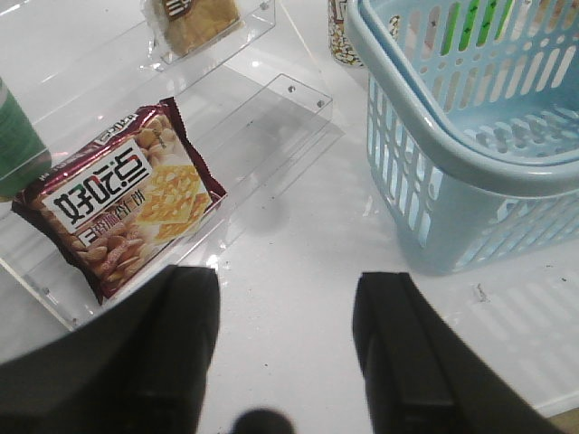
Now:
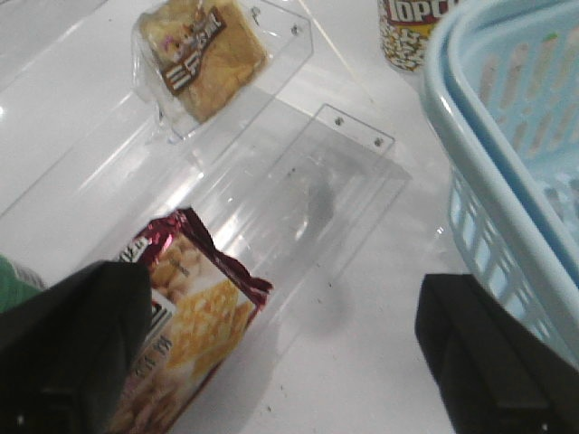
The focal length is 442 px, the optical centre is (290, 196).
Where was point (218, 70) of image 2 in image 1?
[202, 18]
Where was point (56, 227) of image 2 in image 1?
hidden
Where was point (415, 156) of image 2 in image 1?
[347, 119]
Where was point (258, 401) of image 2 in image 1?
hidden
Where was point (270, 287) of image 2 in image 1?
[225, 193]
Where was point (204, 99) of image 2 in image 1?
[189, 36]
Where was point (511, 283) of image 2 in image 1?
[399, 171]
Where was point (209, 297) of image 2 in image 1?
[178, 174]
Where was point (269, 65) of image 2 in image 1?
[241, 27]
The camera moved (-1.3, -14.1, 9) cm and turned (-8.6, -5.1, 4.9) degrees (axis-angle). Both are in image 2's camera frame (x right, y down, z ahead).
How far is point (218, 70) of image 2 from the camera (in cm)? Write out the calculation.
Same point in image 1: (202, 18)
Lens distortion: small
Corrected for the turn = (202, 18) rotated by (8.6, 5.1, -4.9) degrees = (219, -54)
Shift in y = -54 - 70 = -124 px
Pixels from centre = -54 - 196 = -250 px
Depth = (focal length × move down - pixels from centre × move ahead) / shift = (442 × (-14.1) - (-250) × 9) / (-124) = (-6232.2 - (-2250)) / (-124) = -3982.2 / (-124) = 32.1 cm
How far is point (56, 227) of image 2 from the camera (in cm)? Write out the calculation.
Same point in image 1: hidden, so can't triangulate
Estimated depth ≈ 44.2 cm
